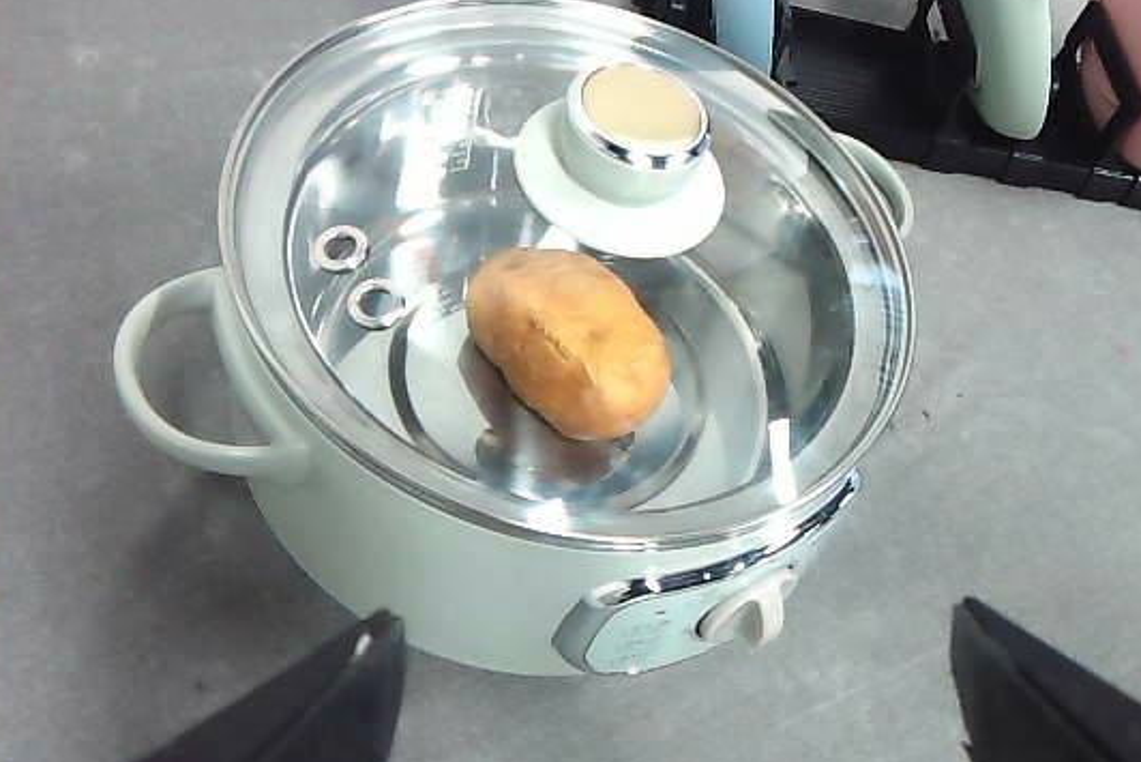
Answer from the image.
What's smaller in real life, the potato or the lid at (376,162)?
The potato.
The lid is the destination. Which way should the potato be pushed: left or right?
Left.
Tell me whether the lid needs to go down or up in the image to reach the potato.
Down.
